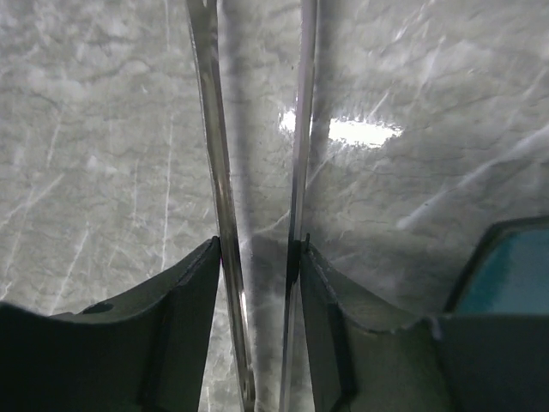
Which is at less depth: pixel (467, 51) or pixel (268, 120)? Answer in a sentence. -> The nearer one is pixel (467, 51).
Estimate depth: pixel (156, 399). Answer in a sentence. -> Pixel (156, 399) sits about 75 millimetres away.
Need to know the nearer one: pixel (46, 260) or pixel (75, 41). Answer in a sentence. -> That's pixel (75, 41).
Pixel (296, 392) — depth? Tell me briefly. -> Estimated at 176 millimetres.
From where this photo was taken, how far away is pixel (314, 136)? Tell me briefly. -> Approximately 154 millimetres.
